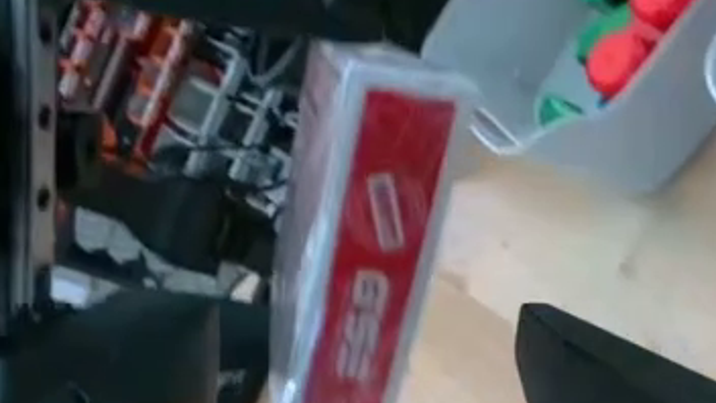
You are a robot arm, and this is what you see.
Find the real distance, not the image one, between the surface at (662,369) and the surface at (658,25). 9.3 inches
Quick one: how much further out is the surface at (263,49) than the surface at (33,121)? 14.7 inches
is the surface at (356,43) closer than 3 inches to the camera
Write 1 for yes and 0 for no. 0
does the surface at (527,25) sit further than 8 inches away from the lens
Write 1 for yes and 0 for no. 1
Any idea how far the surface at (356,43) is from the surface at (527,25)? 11.3 inches
Has the surface at (658,25) got more than 20 inches of space between it and the camera? Write 1 for yes and 0 for no. 0
What is the depth value of the surface at (90,58)? 80.2 inches
